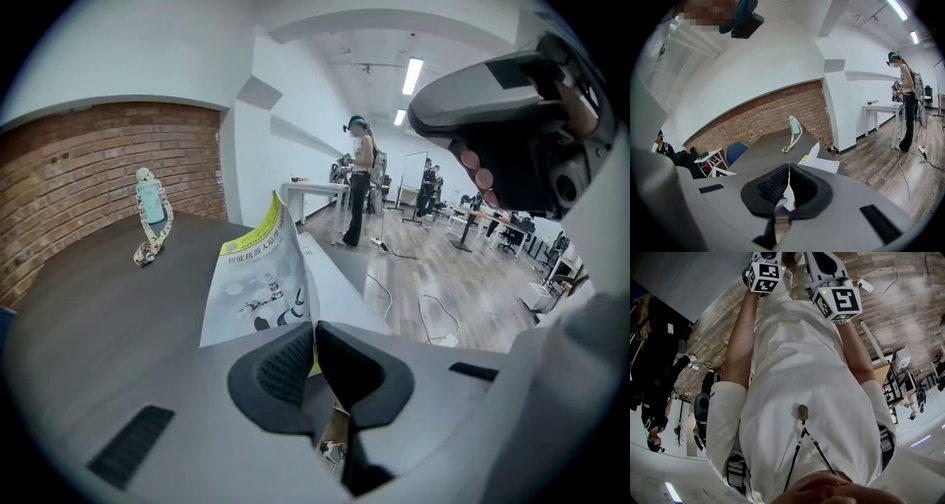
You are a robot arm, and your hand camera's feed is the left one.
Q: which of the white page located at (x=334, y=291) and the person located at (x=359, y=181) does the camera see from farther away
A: the person
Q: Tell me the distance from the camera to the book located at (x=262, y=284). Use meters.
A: roughly 0.2 meters
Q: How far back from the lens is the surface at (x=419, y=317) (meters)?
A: roughly 1.1 meters
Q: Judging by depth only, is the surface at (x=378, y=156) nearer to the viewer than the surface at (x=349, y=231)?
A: yes
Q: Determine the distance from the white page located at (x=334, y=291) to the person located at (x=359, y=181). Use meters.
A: roughly 1.9 meters
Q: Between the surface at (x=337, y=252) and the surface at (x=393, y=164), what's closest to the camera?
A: the surface at (x=337, y=252)
